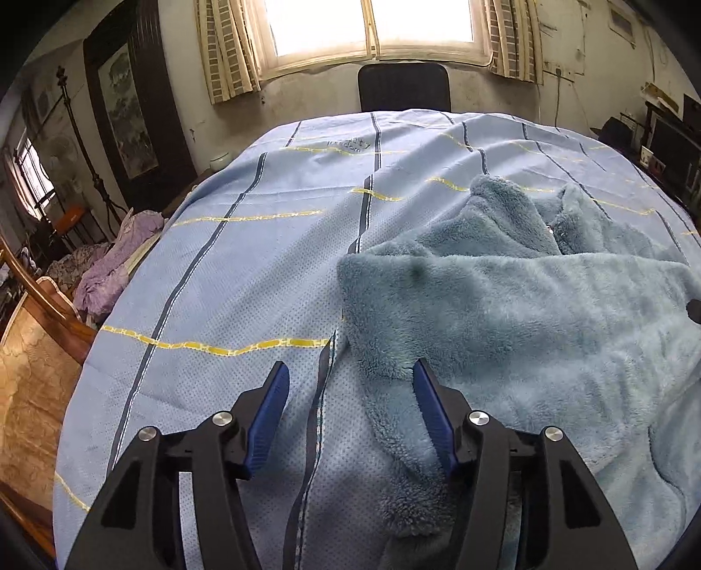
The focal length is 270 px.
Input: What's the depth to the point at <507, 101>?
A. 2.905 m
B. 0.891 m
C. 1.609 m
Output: B.
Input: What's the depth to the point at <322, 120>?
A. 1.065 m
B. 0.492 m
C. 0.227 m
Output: B.
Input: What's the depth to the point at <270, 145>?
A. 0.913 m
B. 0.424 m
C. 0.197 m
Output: B.
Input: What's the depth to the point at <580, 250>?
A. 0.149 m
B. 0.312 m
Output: A.
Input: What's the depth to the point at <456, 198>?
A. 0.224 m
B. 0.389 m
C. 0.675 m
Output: A.
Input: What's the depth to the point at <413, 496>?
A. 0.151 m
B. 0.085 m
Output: B.
